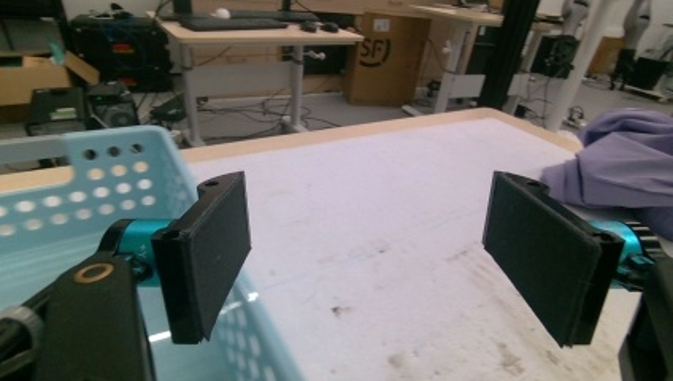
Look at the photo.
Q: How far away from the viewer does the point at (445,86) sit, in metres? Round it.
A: 2.26m
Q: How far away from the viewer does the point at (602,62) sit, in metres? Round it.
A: 3.00m
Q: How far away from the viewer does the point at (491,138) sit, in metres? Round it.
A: 0.55m
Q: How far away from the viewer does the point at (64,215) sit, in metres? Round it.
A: 0.26m
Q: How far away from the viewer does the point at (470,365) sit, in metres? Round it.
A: 0.22m
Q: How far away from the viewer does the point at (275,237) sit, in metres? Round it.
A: 0.30m
